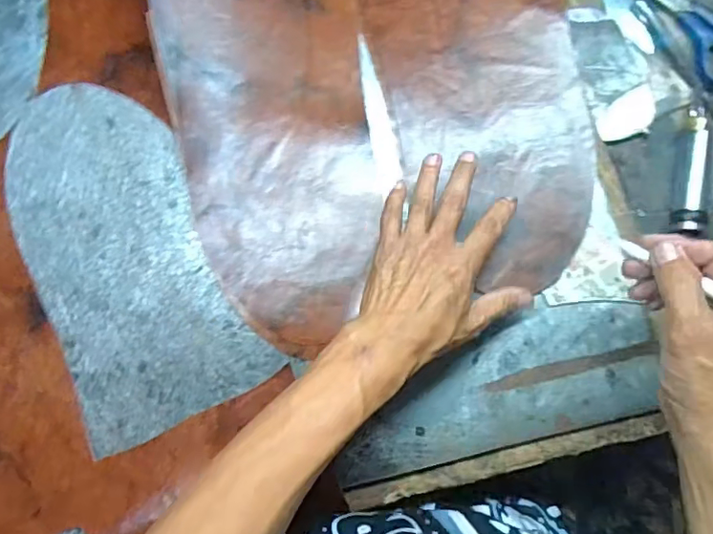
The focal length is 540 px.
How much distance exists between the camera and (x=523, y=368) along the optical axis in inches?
17.49

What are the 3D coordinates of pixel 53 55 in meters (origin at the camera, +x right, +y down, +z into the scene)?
(-0.275, -0.191, 0.478)

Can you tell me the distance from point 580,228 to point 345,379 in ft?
0.81

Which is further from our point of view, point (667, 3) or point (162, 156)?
point (667, 3)

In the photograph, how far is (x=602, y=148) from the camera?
0.48m

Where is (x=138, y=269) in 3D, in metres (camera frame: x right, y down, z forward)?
(-0.189, 0.003, 0.455)

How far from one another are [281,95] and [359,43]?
8.5cm

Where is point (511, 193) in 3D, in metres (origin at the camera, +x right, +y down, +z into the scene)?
(0.131, -0.062, 0.467)

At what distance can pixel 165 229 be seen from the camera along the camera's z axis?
1.507 feet

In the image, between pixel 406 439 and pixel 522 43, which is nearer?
pixel 406 439

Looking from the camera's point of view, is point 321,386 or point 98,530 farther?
point 98,530

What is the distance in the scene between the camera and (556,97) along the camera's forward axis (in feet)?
1.57

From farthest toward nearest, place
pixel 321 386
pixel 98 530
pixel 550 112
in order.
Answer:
pixel 550 112 → pixel 98 530 → pixel 321 386

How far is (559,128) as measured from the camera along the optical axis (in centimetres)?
47.6

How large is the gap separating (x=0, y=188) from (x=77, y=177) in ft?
0.23

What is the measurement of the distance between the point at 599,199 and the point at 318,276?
0.809 ft

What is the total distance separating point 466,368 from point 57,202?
1.248ft

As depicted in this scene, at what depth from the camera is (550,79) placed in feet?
1.58

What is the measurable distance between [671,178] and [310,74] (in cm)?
33.6

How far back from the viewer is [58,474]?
1.389 ft

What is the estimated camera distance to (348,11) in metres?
0.49

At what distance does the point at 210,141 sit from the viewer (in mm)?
454

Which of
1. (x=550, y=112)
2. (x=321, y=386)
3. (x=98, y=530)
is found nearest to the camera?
(x=321, y=386)
